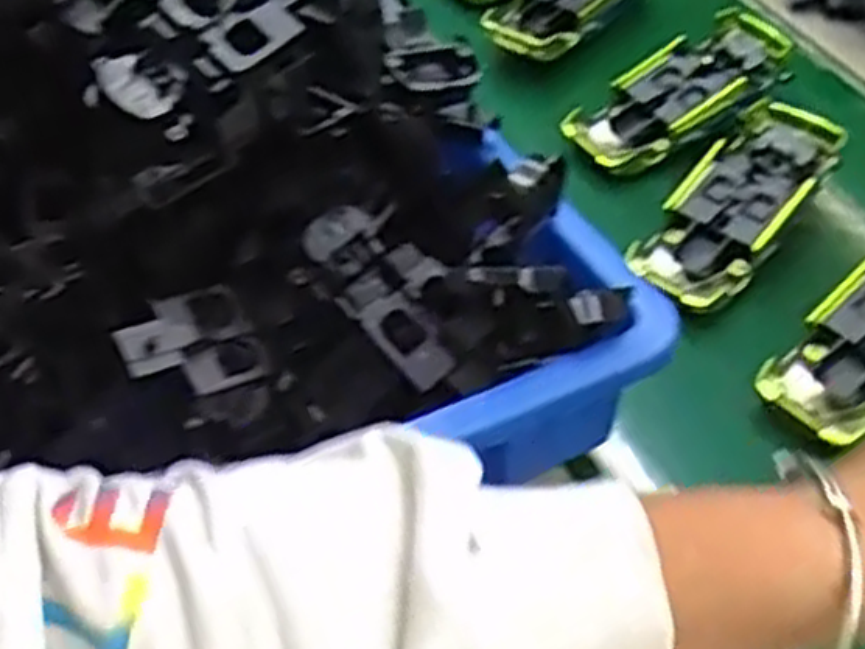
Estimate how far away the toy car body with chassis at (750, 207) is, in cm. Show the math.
Edges: (809, 111), (667, 295)
Actual span ≈ 11.9 cm
Apparent span = √((809 - 667)² + (295 - 111)²) = 232 px
Focal length ≈ 1100 px
Distance = focal length × actual span / apparent span = 1100 × 11.9 / 232 = 56.4 cm
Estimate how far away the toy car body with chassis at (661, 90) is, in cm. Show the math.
Edges: (588, 159), (778, 27)
Actual span ≈ 13.3 cm
Apparent span = √((778 - 588)² + (159 - 27)²) = 231 px
Distance = focal length × actual span / apparent span = 1100 × 13.3 / 231 = 63.3 cm
